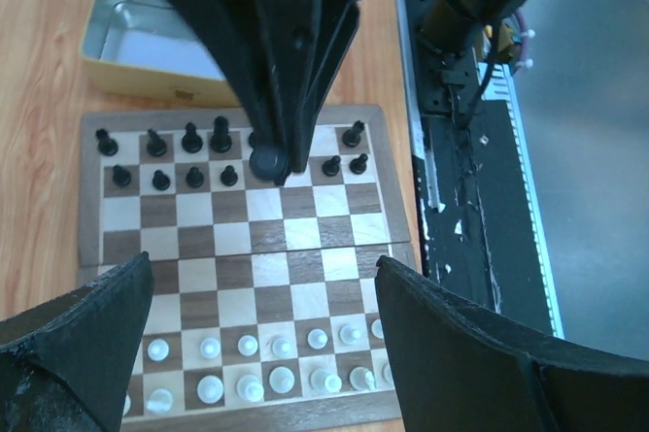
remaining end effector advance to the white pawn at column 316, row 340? 5.6 centimeters
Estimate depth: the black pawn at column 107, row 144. 36.4 centimeters
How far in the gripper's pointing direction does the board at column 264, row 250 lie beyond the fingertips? 12.4 centimeters
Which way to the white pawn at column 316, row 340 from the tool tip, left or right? right
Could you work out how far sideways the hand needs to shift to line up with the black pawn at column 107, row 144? 13.9 centimeters left
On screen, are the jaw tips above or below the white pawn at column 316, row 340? above
